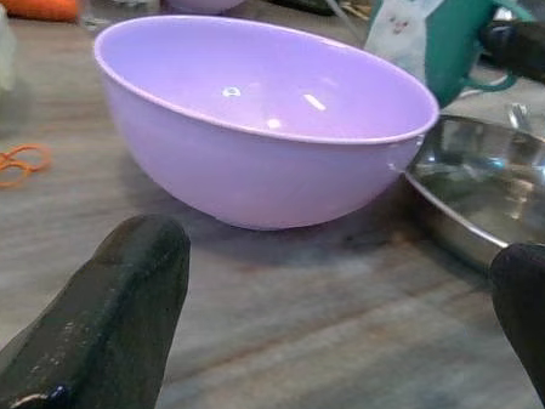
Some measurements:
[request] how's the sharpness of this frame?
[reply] A bit soft and grainy
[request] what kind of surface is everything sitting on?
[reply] A greyish-brown tabletop with a streaky wood-grain look.
[request] Distance from camera to the spot at pixel <296, 148>: does it exceed 40 cm? (yes/no)
[reply] No
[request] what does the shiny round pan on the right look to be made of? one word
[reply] Metal
[request] Estimate the distance from the camera to the spot at pixel <261, 276>. In centimetres, please. Answer in a sentence.
[reply] From the viewpoint of this photo, the spot at pixel <261, 276> is 19.2 cm away.
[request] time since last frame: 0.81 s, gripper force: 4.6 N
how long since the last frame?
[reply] 0.81 s
[request] Give me the depth of the purple bowl at pixel <267, 113>. In centimetres, please. Answer in a sentence.
[reply] The purple bowl at pixel <267, 113> lies at roughly 26.4 cm from the camera.
[request] Distance from the purple bowl at pixel <267, 113> to the spot at pixel <261, 276> (centimetres)? Answer in a sentence.
[reply] In the real scene, the spot at pixel <261, 276> and the purple bowl at pixel <267, 113> are separated by 10.5 cm, point to point.
